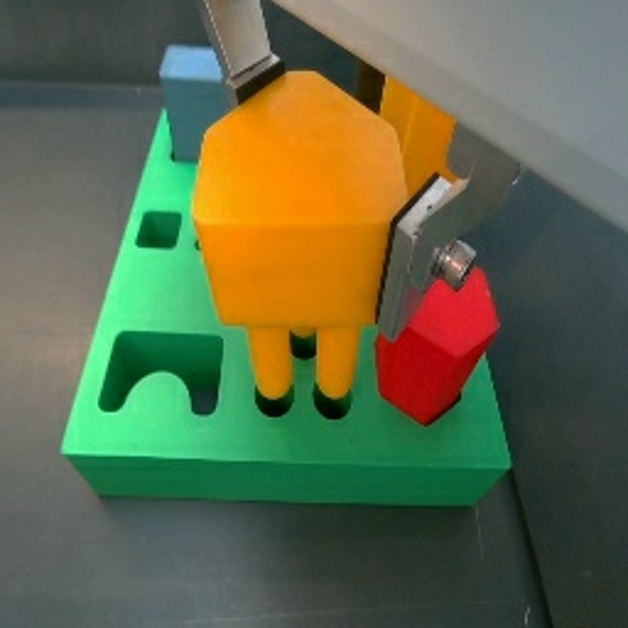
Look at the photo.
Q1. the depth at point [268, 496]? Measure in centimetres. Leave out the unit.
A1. 22.4

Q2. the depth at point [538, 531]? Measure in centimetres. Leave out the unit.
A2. 22.2

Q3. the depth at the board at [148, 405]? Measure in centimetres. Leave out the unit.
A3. 20.0

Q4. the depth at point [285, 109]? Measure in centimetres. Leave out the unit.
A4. 13.0

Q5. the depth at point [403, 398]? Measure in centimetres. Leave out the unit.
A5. 20.2

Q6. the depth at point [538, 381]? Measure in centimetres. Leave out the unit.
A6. 24.7

